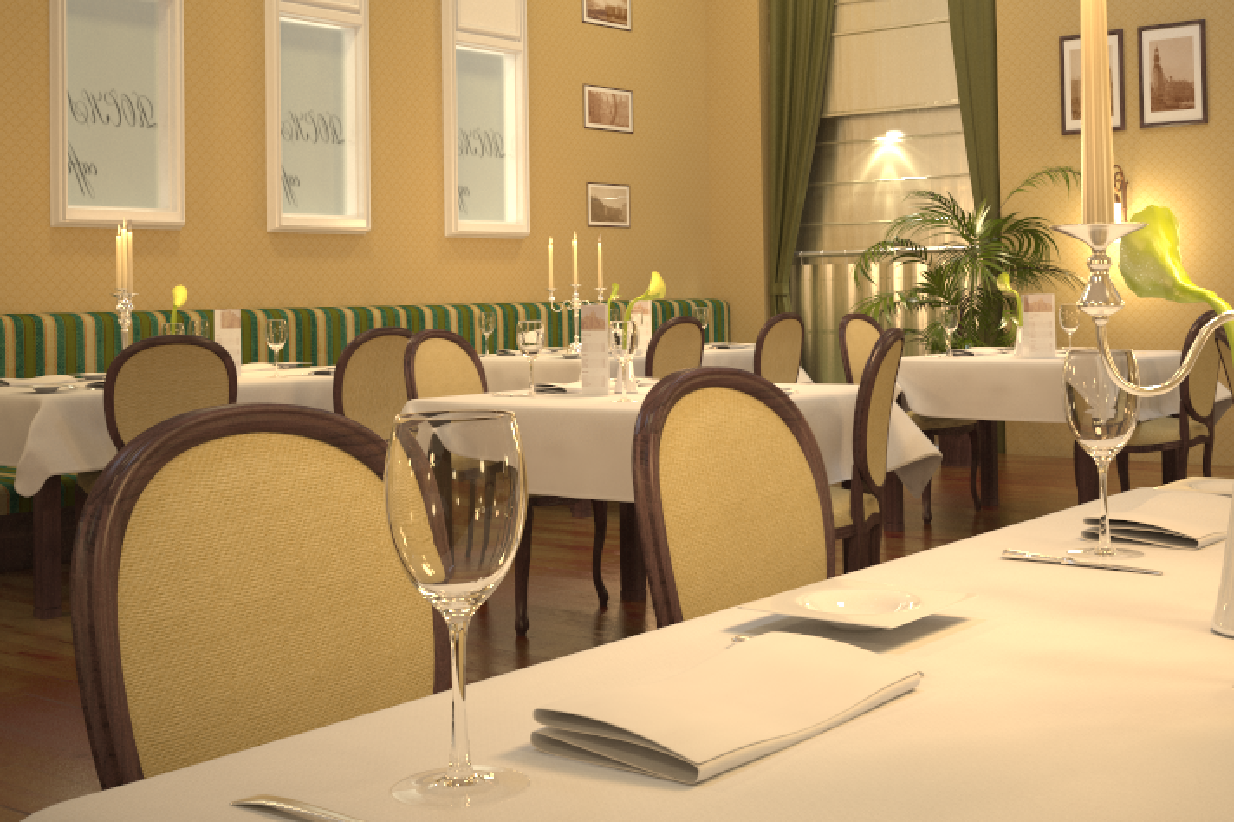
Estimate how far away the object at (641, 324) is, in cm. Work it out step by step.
Opposite edges: (656, 271), (618, 391)
Actual size ≈ 39.0 cm
Apparent size = √((656 - 618)² + (391 - 271)²) = 126 px
Focal length ≈ 1540 px
Depth = focal length × actual size / apparent size = 1540 × 39.0 / 126 = 476.7 cm
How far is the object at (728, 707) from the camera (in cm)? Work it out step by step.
Opposite edges: (535, 729), (920, 675)
Actual size ≈ 27.5 cm
Apparent size = √((920 - 535)² + (729 - 675)²) = 389 px
Depth = focal length × actual size / apparent size = 1540 × 27.5 / 389 = 108.9 cm
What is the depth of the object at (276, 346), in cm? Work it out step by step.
Opposite edges: (277, 318), (278, 372)
Actual size ≈ 21.8 cm
Apparent size = √((278 - 277)² + (372 - 318)²) = 54 px
Depth = focal length × actual size / apparent size = 1540 × 21.8 / 54 = 621.7 cm
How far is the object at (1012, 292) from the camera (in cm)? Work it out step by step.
Opposite edges: (1002, 273), (1021, 354)
Actual size ≈ 37.6 cm
Apparent size = √((1021 - 1002)² + (354 - 273)²) = 83 px
Depth = focal length × actual size / apparent size = 1540 × 37.6 / 83 = 697.6 cm
